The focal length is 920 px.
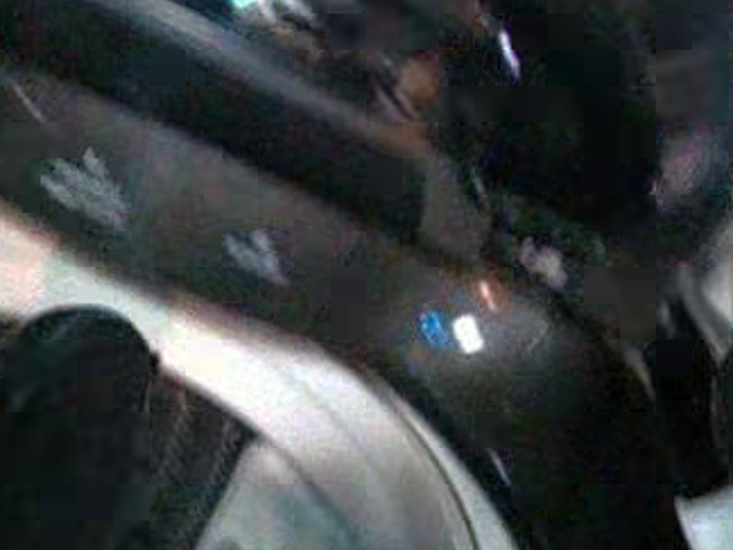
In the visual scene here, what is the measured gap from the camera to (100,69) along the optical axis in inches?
15.84

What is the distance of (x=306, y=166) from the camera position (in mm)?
416

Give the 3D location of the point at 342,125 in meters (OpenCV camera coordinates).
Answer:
(-0.010, -0.065, 0.399)

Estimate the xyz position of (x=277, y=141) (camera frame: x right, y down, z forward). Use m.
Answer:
(-0.040, -0.059, 0.410)

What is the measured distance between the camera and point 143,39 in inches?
15.33

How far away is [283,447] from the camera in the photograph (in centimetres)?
49.1

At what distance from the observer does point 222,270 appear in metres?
0.444

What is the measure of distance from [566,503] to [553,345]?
0.073 metres

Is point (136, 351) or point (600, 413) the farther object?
point (600, 413)

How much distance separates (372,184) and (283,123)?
4.8 cm

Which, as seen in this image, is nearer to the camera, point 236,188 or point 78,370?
point 78,370

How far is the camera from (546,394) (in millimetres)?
438

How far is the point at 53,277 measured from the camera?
17.17 inches

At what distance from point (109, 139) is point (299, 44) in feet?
0.337

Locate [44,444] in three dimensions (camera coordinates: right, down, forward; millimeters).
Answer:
(-27, 14, 77)

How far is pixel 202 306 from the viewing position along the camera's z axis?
456 mm

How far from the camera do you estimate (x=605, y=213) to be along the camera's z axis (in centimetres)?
40.7

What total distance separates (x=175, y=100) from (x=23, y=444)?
347 millimetres

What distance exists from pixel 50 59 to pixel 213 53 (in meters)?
0.075

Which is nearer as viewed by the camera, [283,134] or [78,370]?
[78,370]

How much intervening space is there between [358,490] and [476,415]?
80mm
